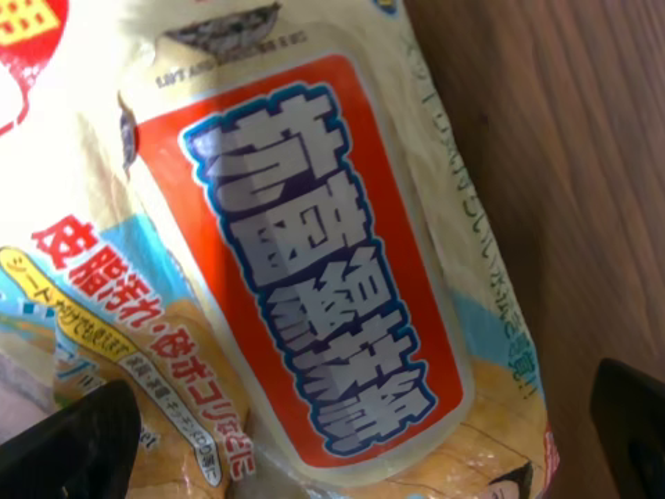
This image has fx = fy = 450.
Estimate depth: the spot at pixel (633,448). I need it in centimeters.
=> 7.8cm
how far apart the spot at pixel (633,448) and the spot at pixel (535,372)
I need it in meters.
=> 0.043m
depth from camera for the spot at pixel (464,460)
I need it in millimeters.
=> 113mm
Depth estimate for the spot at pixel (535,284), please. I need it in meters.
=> 0.175m
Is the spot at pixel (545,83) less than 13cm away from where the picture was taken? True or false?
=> false
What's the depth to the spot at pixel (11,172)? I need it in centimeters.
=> 7.0cm
